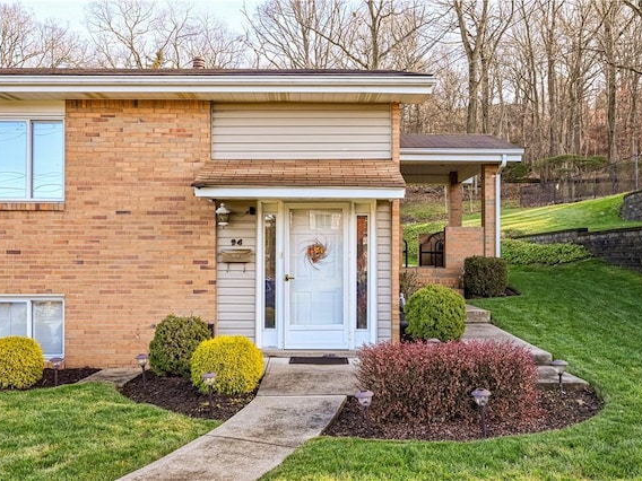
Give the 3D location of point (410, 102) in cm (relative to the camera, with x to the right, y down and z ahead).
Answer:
(127, -195, 669)

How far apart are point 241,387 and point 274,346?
5.54ft

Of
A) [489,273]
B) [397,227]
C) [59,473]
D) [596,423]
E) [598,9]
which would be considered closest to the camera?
[59,473]

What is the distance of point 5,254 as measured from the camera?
253 inches

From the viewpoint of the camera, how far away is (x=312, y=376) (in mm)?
5647

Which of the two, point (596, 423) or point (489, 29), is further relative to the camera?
point (489, 29)

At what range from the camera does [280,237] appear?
22.0ft

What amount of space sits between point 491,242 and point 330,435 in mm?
7478

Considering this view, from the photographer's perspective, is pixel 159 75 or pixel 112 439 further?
pixel 159 75

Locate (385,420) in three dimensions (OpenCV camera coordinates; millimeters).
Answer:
(592, 1645, 4323)

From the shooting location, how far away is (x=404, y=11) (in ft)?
74.9

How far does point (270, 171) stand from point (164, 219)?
5.36 feet

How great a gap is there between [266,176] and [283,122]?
102 centimetres

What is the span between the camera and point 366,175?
248 inches

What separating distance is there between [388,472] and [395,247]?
12.1 ft

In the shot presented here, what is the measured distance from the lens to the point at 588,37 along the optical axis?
2482 cm

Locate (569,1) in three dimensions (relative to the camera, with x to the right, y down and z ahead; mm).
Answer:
(12992, -12525, 24990)

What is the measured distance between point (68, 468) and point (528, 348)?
5387 mm

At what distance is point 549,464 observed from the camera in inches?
137

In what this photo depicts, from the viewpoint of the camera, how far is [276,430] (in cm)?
411

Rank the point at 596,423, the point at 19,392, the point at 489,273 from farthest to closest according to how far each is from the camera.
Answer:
the point at 489,273 → the point at 19,392 → the point at 596,423

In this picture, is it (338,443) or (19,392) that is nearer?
(338,443)

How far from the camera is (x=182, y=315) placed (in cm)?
652
